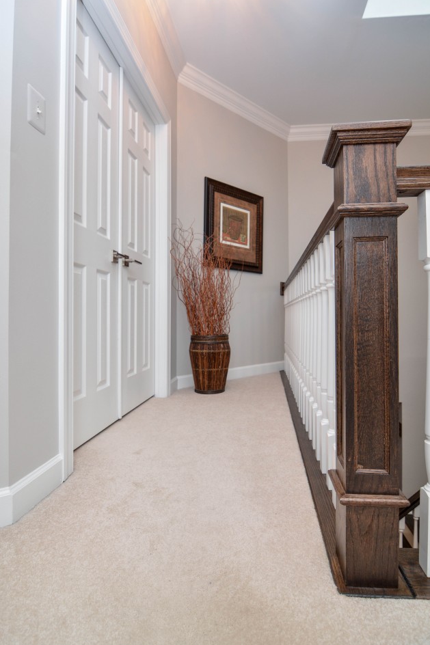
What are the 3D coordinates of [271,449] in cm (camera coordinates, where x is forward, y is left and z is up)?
(165, -23, -52)

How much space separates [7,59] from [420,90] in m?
3.65

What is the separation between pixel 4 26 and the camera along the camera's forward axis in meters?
1.05

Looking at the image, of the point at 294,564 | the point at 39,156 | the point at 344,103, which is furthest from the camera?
the point at 344,103

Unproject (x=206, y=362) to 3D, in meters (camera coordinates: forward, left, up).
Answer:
(2.75, 0.06, -0.27)

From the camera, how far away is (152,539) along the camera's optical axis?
1.00 meters

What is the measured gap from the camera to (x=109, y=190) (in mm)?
1918

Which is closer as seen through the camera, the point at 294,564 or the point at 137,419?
the point at 294,564

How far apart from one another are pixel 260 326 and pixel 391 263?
9.81 ft

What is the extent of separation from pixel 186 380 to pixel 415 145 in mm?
3452

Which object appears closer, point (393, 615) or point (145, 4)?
point (393, 615)

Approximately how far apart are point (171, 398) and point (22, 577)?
1.79 metres

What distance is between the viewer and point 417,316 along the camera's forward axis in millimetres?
4045

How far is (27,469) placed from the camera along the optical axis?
1132 millimetres

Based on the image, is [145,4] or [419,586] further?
[145,4]

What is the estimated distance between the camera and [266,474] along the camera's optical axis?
139 cm

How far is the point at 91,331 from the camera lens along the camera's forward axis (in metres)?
1.75

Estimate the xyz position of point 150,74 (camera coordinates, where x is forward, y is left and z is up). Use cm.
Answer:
(228, 37, 143)

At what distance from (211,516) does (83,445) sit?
0.77 m

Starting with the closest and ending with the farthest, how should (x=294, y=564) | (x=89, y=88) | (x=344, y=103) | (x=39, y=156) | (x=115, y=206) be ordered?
(x=294, y=564)
(x=39, y=156)
(x=89, y=88)
(x=115, y=206)
(x=344, y=103)

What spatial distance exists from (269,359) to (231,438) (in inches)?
84.8

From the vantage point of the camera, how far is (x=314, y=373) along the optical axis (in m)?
1.66

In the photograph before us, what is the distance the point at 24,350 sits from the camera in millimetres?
1132
